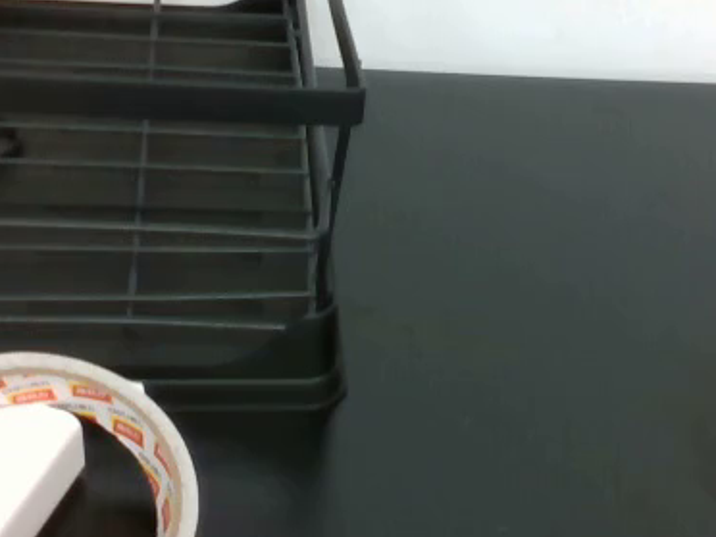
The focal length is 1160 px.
farther from viewpoint point column 499, row 241 vs point column 370, row 374: point column 499, row 241
point column 453, row 176 camera range (centimetres): 57.3
camera range to point column 181, row 97 (centimetres): 34.8
far object point column 14, row 216 vs point column 306, row 102: point column 14, row 216
